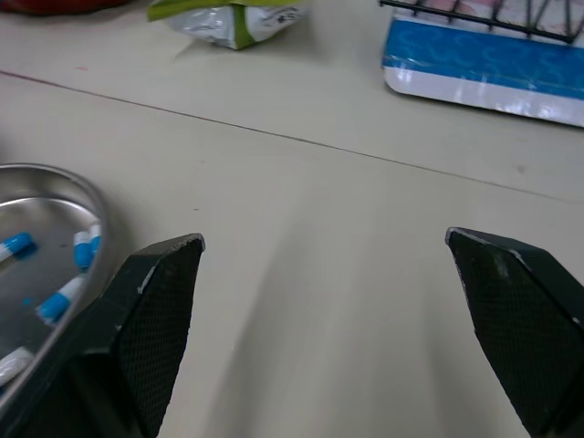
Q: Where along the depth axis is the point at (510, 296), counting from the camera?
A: The point at (510, 296) sits about 0.07 m away.
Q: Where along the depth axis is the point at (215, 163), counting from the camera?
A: The point at (215, 163) sits about 0.23 m away.
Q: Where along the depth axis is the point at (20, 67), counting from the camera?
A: The point at (20, 67) sits about 0.30 m away.
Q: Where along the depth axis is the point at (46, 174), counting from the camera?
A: The point at (46, 174) sits about 0.19 m away.
